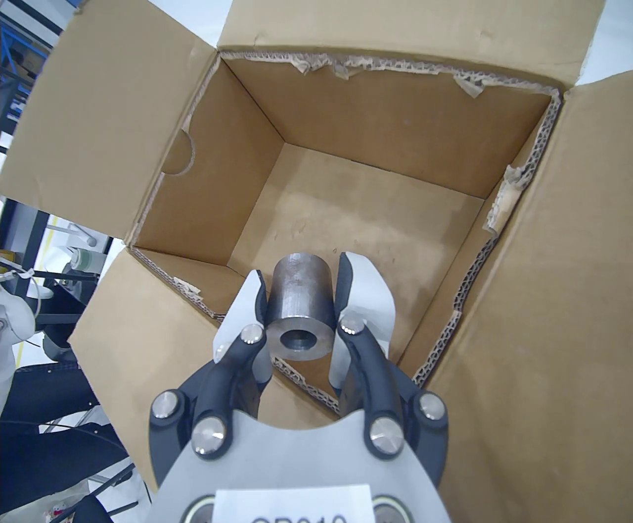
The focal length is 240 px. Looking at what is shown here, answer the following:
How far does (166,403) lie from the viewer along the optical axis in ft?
0.226

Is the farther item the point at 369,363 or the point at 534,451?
the point at 534,451

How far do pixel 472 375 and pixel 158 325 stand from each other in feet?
0.748

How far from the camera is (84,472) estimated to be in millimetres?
620

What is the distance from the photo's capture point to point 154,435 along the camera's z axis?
0.209 ft

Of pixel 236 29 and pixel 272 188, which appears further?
pixel 272 188

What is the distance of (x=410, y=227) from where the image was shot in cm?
28.7

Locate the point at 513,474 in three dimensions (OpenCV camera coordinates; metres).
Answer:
(0.104, 0.105, 0.110)

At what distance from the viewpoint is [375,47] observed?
16.0 cm

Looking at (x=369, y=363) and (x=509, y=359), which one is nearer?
(x=369, y=363)

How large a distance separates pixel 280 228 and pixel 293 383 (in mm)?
241

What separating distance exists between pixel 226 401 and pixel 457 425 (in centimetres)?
12.9

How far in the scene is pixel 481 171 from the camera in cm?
21.4

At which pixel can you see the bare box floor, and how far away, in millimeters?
(346, 207), 323 millimeters

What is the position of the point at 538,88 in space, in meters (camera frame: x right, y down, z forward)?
(0.133, -0.101, 0.121)

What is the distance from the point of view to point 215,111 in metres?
0.260

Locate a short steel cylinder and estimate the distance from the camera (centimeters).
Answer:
[297,307], 10.7 centimeters

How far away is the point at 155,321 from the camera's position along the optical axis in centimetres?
20.5

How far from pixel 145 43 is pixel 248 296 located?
27.6cm
